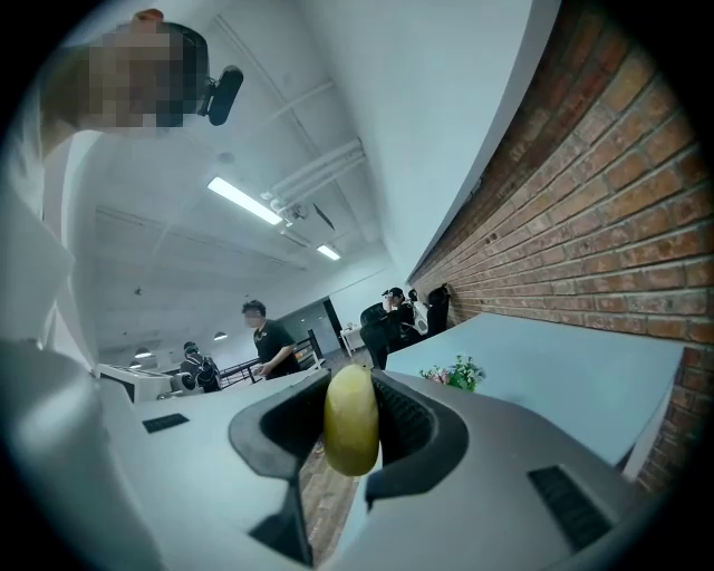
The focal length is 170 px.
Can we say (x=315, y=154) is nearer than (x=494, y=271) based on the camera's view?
No

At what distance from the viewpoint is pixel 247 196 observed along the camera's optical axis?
1.65 metres

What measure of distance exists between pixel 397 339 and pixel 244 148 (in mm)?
2704

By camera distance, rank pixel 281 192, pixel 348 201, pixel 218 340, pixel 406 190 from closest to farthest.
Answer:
pixel 406 190
pixel 281 192
pixel 348 201
pixel 218 340

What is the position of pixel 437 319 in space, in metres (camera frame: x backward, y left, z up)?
(-1.631, -0.873, -0.341)

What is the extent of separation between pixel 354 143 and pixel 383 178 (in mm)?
550

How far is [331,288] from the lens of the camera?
538.4 centimetres

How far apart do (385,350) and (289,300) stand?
15.286 feet

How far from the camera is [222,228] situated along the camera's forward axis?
8.169 feet

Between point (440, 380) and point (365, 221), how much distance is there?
159.22 inches

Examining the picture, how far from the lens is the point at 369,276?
5.28 metres

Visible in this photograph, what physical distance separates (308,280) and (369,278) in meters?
2.04

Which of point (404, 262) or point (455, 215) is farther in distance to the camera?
point (404, 262)

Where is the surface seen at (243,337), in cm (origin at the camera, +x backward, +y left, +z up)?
(-520.8, 390.6, -178.9)

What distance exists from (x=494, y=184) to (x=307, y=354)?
405.0 centimetres

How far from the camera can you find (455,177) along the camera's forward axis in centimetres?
54.3

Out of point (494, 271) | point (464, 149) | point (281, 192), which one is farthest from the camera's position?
point (281, 192)

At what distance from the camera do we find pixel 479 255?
2.875 feet

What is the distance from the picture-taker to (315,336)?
5.57 metres

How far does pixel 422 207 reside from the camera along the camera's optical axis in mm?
1050

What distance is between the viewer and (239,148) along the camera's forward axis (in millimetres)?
1338

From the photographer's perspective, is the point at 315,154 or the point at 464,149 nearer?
the point at 464,149

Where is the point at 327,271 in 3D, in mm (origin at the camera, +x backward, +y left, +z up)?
(-5481, 882, 506)
